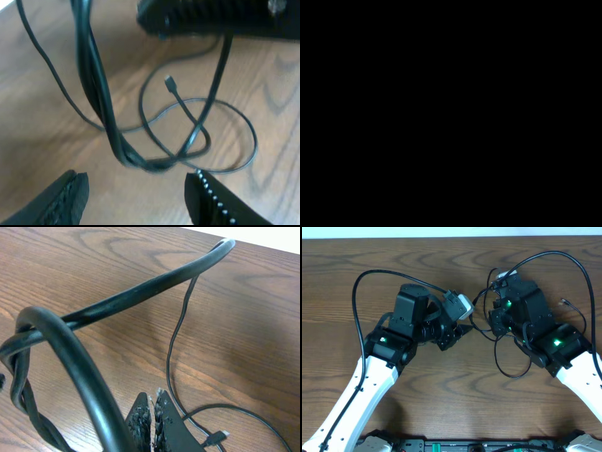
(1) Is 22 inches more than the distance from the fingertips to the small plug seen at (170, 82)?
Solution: Yes.
